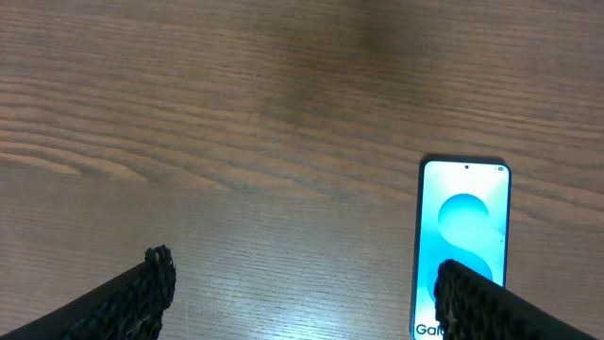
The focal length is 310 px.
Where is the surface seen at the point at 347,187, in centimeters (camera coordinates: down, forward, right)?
(1.5, 26.8, 3.8)

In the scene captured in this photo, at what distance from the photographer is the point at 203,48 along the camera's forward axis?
27.1 cm

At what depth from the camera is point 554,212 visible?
26.6cm

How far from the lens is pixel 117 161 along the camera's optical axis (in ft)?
0.885

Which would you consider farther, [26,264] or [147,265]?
[26,264]

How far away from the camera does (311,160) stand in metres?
0.268

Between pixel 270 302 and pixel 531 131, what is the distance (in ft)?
0.899

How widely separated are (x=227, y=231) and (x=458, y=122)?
8.79 inches

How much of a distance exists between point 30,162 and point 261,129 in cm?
20.9

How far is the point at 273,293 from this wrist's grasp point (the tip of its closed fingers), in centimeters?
18.9

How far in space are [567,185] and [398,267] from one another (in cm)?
16.5

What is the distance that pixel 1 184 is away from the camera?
0.270m

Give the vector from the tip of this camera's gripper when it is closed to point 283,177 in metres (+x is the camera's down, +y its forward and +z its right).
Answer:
(-0.028, 0.173, -0.017)

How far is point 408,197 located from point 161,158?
0.219 meters

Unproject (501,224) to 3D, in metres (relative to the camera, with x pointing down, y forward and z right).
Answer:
(0.045, 0.256, 0.166)

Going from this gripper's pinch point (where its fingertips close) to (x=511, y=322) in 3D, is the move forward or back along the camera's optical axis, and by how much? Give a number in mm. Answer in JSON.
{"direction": "back", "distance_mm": 28}

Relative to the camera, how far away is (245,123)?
0.884ft

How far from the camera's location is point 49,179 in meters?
0.270

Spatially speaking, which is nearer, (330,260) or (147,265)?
(147,265)

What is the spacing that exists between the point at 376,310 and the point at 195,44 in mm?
282

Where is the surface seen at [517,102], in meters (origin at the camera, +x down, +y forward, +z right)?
(-0.060, 0.267, 0.188)

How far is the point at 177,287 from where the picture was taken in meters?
0.268

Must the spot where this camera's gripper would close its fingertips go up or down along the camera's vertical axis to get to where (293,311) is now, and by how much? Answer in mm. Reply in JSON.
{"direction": "down", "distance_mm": 89}

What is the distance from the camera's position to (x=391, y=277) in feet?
0.874
